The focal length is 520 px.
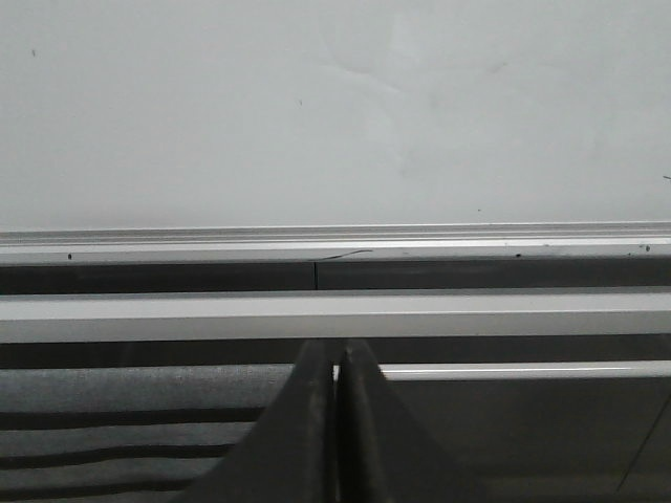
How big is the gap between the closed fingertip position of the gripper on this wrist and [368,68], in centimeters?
13.5

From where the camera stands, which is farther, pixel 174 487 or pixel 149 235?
pixel 174 487

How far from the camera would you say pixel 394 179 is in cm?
23.8

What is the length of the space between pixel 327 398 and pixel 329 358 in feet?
0.050

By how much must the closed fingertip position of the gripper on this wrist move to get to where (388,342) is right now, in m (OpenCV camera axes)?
(0.031, 0.033, 0.191)

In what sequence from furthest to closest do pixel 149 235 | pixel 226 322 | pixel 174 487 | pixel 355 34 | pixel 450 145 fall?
pixel 174 487
pixel 226 322
pixel 149 235
pixel 450 145
pixel 355 34

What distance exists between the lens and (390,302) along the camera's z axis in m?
0.283

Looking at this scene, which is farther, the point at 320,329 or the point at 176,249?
the point at 320,329

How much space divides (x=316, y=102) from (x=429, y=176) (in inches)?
2.46

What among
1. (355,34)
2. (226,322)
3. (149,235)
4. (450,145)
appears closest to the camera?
(355,34)

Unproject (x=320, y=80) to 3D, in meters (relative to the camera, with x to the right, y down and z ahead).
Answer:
(-0.006, -0.061, 0.211)

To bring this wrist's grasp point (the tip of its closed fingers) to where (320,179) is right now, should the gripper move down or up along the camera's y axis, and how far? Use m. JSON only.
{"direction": "up", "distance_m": 0.057}

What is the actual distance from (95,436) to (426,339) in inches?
8.82

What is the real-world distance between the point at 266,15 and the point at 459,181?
0.111m

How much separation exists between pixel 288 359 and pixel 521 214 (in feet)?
0.520

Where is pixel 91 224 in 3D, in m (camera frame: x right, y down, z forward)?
(-0.118, -0.003, 0.251)

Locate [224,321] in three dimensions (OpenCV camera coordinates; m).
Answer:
(-0.060, 0.049, 0.281)

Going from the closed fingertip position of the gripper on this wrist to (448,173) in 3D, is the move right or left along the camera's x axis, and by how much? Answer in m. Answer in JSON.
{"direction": "right", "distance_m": 0.052}

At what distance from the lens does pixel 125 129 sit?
0.730ft

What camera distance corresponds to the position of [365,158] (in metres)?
0.232

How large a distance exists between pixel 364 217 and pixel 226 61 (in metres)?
0.094

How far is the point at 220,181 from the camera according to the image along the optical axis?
0.238 m

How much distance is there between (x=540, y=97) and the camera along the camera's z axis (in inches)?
8.50

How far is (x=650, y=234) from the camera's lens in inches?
10.11

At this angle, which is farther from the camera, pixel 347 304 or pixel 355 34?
pixel 347 304

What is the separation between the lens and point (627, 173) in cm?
23.8

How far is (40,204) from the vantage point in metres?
0.243
